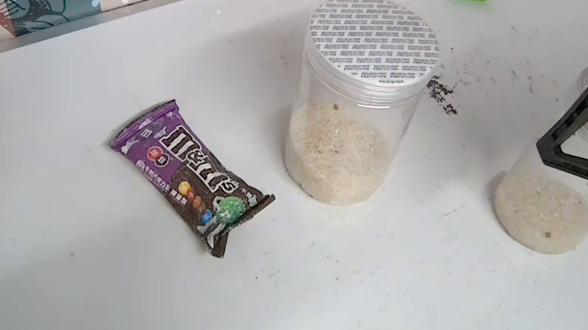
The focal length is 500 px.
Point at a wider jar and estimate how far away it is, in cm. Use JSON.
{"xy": [372, 47], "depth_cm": 30.4}
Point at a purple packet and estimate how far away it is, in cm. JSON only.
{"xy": [211, 197], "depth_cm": 34.3}
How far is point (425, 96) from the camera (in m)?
0.458
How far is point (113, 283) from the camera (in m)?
0.323
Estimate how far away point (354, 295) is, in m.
0.331
